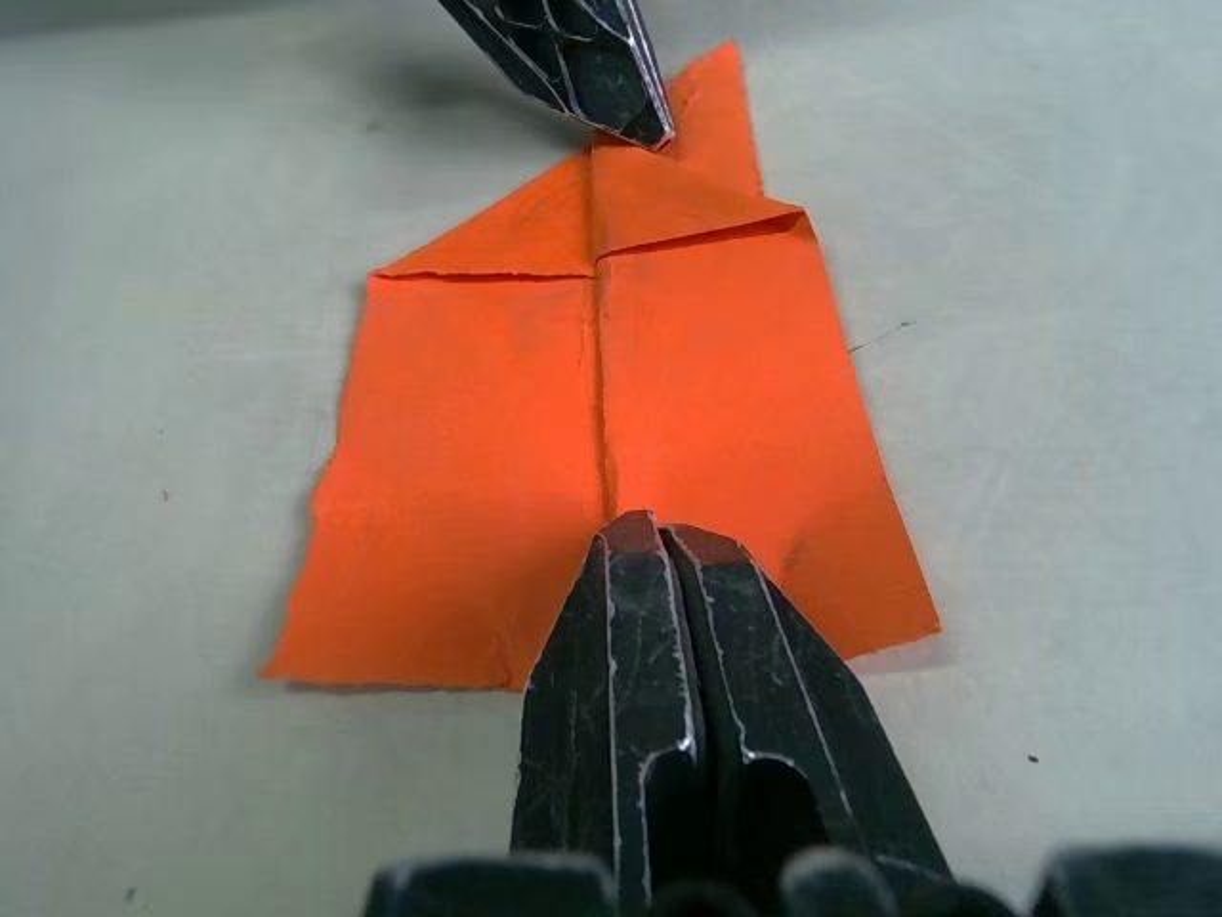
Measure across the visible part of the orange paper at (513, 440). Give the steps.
Physical span ≈ 8.8 cm
Edge pixels: (314, 505), (840, 336)
Span in pixels = √((840 - 314)² + (505 - 336)²) = 552 px
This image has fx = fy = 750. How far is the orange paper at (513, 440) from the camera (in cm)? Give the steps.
Distance from the camera = focal length · physical span / span in pixels = 750 · 8.8 / 552 = 12.0 cm
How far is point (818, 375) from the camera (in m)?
0.119
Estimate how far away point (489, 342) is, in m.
0.128
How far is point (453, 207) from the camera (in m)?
0.158
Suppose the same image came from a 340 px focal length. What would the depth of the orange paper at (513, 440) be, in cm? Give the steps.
Distance from the camera = focal length · physical span / span in pixels = 340 · 8.8 / 552 = 5.4 cm
